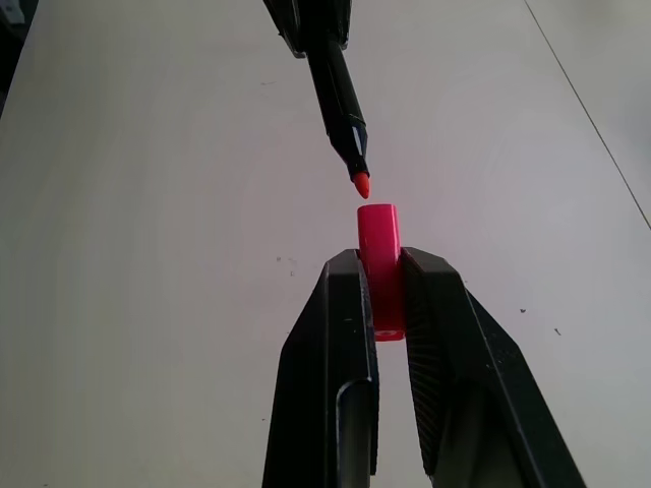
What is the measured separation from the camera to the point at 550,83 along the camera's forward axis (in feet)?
1.05

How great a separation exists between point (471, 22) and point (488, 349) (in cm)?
36.9

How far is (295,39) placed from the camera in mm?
139

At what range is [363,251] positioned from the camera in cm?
9.8

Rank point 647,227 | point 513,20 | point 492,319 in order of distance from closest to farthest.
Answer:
1. point 492,319
2. point 647,227
3. point 513,20

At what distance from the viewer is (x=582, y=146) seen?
0.29 m

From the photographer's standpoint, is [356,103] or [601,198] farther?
[601,198]

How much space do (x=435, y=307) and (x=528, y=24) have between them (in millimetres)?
401

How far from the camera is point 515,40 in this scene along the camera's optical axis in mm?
346

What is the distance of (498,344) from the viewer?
6.5 cm

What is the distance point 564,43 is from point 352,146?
35.8 centimetres

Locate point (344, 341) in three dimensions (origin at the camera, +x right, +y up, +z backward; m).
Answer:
(0.004, -0.016, -0.064)

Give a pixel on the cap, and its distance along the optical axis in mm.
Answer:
(378, 244), 97 mm

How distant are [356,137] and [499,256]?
5.64 inches

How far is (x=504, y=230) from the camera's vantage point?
0.23m

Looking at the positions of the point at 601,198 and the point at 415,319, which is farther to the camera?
the point at 601,198

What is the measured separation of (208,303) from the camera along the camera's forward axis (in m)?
0.18

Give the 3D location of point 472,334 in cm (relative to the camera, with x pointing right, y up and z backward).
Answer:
(2.5, -1.5, -6.5)
